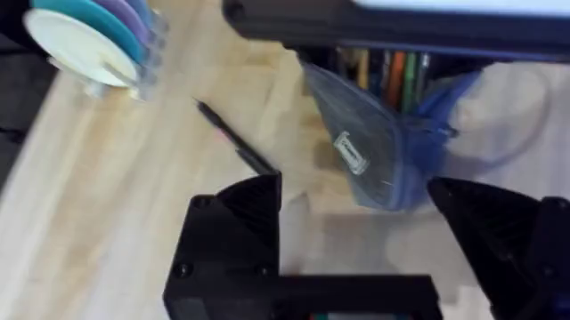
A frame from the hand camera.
I need to know if the point at [35, 20] is closer than 20cm to the camera.
A. No B. Yes
A

What's the camera depth reading for the point at [253, 165]?
A. 105.5cm B. 61.0cm C. 35.3cm
C

Depth check: which is nearer the camera, the point at [79, 227] or the point at [554, 153]?
A. the point at [79, 227] B. the point at [554, 153]
B

From where this photo was taken, how far away is the point at [292, 139]?
A. 12.1cm B. 25.0cm C. 35.9cm D. 17.3cm
C

From the camera, how far is the point at [312, 270]?
A. 287.2cm B. 138.2cm C. 32.0cm D. 66.5cm
C

What's the distance from my viewpoint to the point at [146, 20]?
A. 39.9cm B. 81.7cm
A

